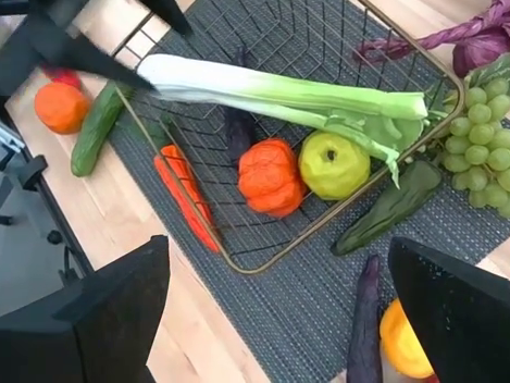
Which direction in the picture, left or right, would the dark purple eggplant @ 364,367 travel if it were pushed directly away from the gripper?
Options: right | left
Answer: right
If the dark purple eggplant @ 364,367 were pushed a little toward the left edge of the frame, would it get farther from the centre?
Options: no | yes
Answer: no
In a NumPy image array indexed as img[row, col] with row 0 at the top, is the row index of the dark purple eggplant @ 364,367 smaller than that of the green apple @ 333,160?
Options: no | yes
Answer: no
Which of the dark purple eggplant @ 364,367 or the green apple @ 333,160 leaves more empty space between itself and the bottom of the image?
Options: the green apple | the dark purple eggplant
Answer: the green apple
Would a rule saying the gripper must be to the left of the green apple @ 333,160, in the camera's view, be satisfied?
Options: yes | no
Answer: yes
